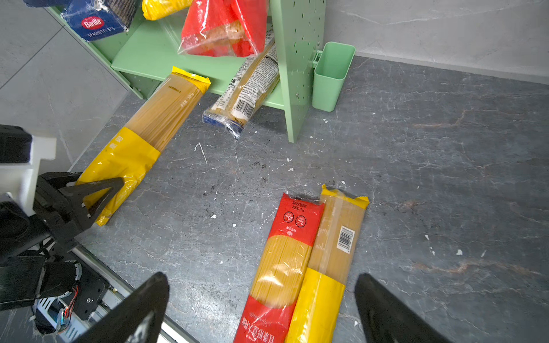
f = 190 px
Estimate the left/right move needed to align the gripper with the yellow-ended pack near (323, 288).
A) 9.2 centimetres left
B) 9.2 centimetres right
B
